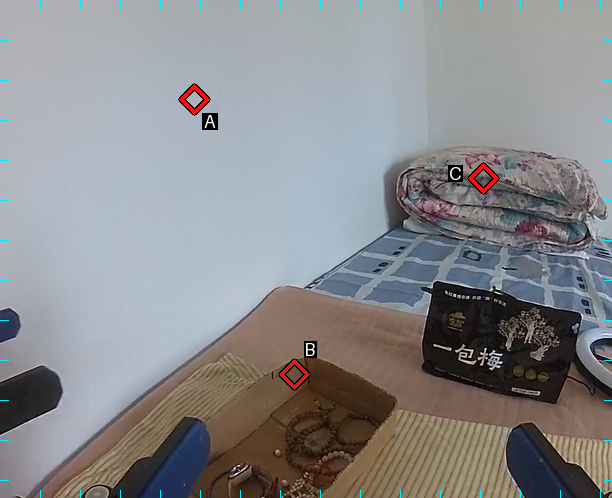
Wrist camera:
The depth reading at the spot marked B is 494 millimetres.
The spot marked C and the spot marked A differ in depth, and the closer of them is the spot marked A.
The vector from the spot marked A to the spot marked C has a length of 915 millimetres.
